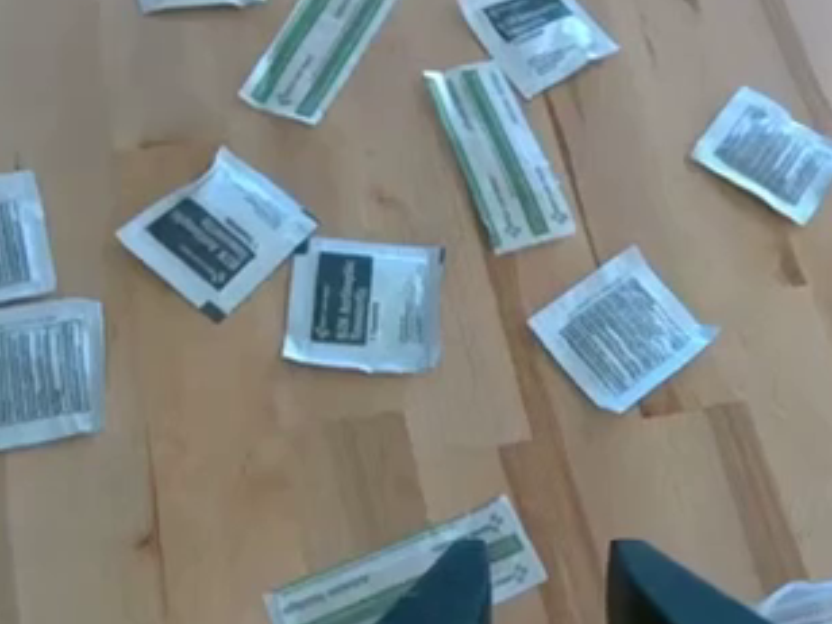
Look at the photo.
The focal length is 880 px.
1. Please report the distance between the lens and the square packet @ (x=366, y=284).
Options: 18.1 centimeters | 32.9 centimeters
32.9 centimeters
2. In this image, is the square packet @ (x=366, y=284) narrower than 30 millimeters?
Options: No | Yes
No
